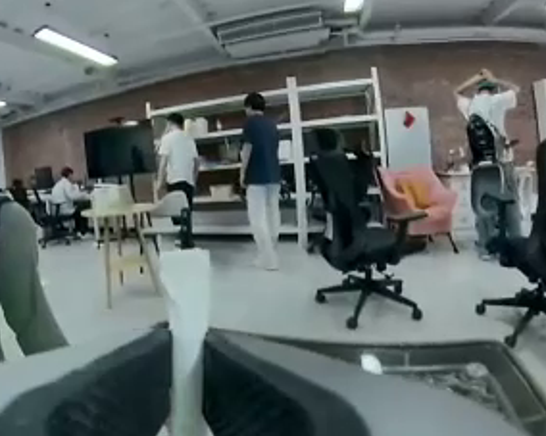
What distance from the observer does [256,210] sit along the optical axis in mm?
2757

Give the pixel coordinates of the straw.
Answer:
(189, 323)

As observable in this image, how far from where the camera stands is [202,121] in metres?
3.644

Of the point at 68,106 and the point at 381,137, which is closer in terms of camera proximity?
the point at 381,137

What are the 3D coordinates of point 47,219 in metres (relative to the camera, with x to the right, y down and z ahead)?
(-3.581, 0.104, 3.729)

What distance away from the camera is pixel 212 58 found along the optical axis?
12.989ft

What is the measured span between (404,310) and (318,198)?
73.69 inches

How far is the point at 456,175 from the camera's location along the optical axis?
3545 millimetres

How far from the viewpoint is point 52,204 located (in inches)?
146.19

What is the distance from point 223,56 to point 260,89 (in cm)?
77.4

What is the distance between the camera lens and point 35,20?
80.98 inches

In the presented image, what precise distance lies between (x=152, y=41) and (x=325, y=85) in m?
2.411

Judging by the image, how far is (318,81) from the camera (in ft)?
12.750

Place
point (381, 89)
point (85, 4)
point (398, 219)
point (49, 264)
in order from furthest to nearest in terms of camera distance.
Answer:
point (381, 89)
point (49, 264)
point (85, 4)
point (398, 219)

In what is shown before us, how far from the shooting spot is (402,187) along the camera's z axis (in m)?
3.149

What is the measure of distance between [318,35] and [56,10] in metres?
3.183

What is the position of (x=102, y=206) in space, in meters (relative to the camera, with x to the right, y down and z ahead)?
(-1.192, -0.066, 1.807)

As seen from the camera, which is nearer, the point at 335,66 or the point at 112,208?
the point at 112,208
